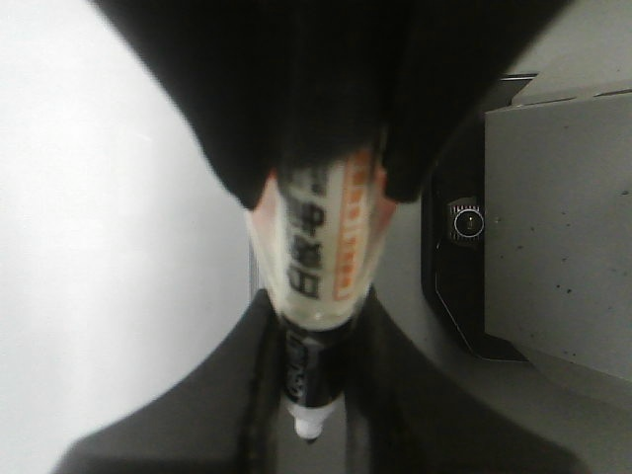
Prompt: How much is the distance from the point at (315, 200) to the point at (41, 435), in m?
Response: 0.269 meters

Prompt: Estimate how far from the lens the point at (544, 458) is. Measure in m.
Response: 0.061 meters

Prompt: Say whether the point at (126, 142) is located less than 0.1 meters from the camera that shot this. Return a boolean.
Response: false

Prompt: dist the point at (431, 313) to the point at (126, 142), in m?
Response: 0.858 meters

Prompt: Which sits in front relative to the camera, the point at (247, 318) or the point at (227, 395)?
Response: the point at (227, 395)

